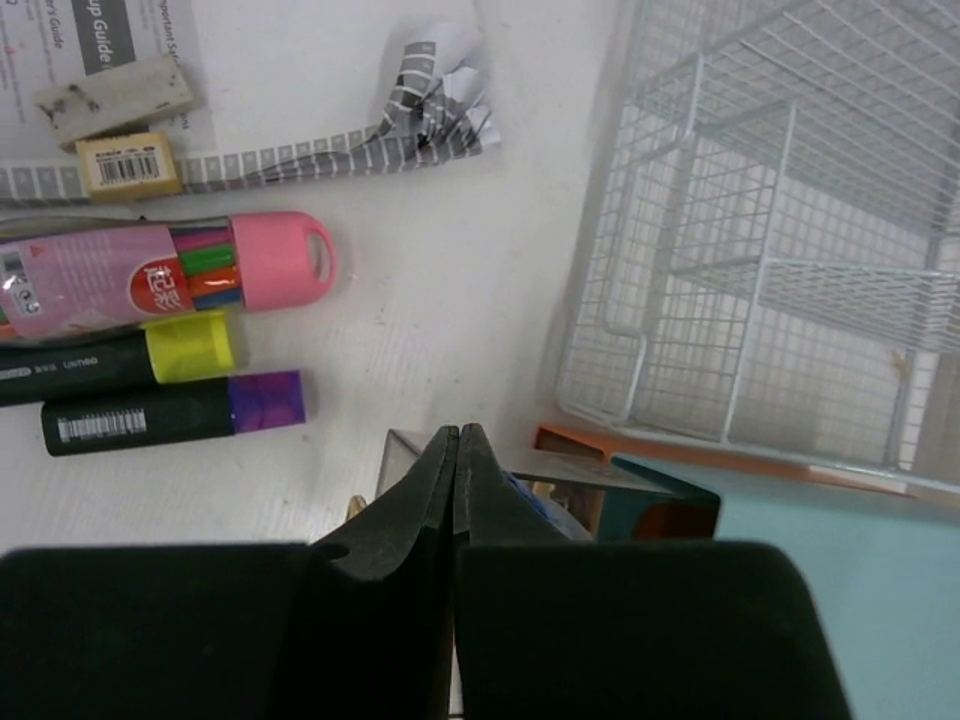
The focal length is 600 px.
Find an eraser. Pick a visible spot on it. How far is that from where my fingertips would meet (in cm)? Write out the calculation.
Where the fingertips would meet: at (462, 441), depth ≈ 14.9 cm
Eraser: at (141, 90), depth ≈ 23.3 cm
Forward = object depth - fingertip depth = 23.3 - 14.9 = 8.4 cm
Right of the fingertips ≈ -13.1 cm
Down from the fingertips ≈ -12.8 cm
Distance = sqrt(forward^2 + right^2 + down^2) = sqrt(8.4^2 + (-13.1)^2 + (-12.8)^2) = 20.1 cm
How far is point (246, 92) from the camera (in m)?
0.257
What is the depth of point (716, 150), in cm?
37.1
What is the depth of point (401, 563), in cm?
6.9
